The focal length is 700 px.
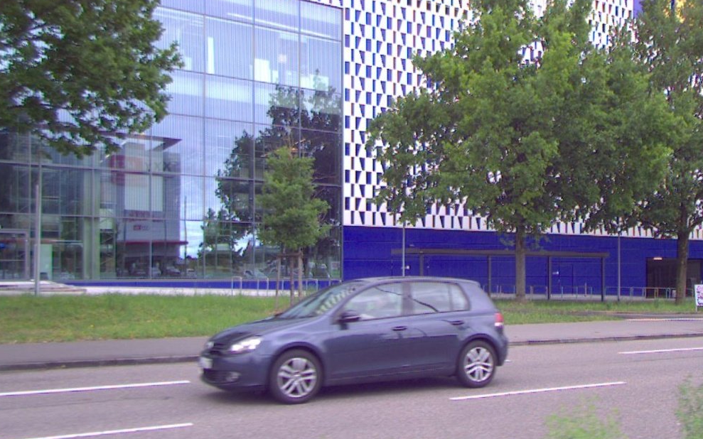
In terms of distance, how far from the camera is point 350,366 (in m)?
8.46

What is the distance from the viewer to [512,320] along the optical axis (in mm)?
9514

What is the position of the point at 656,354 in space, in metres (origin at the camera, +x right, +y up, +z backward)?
(5.75, -2.44, -12.65)

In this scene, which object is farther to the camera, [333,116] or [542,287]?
[333,116]

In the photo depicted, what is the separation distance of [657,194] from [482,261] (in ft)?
46.4

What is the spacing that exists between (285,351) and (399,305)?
2551mm

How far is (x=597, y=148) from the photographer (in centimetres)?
2721

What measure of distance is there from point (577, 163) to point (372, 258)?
52.5ft

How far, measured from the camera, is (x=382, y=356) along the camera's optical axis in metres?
8.73

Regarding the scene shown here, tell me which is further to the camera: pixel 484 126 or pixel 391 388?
pixel 484 126

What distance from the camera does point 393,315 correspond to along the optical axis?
867cm

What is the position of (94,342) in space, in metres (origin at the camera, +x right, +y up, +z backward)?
(-5.40, -2.50, -15.13)

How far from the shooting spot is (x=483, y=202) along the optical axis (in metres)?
32.7

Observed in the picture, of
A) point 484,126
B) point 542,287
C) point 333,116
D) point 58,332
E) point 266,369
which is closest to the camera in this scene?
point 266,369

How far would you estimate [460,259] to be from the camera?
4455 cm

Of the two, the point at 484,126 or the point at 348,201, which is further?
the point at 348,201

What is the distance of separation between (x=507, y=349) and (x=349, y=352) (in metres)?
2.39

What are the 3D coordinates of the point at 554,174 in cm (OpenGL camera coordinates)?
(907, 193, -3068)

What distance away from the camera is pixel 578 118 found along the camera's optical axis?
27187 millimetres

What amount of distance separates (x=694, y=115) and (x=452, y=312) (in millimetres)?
28625

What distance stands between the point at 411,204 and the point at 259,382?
74.8 ft

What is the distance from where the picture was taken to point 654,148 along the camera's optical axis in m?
26.6

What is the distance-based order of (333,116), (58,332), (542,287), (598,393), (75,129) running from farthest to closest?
(333,116) > (542,287) > (75,129) > (58,332) > (598,393)
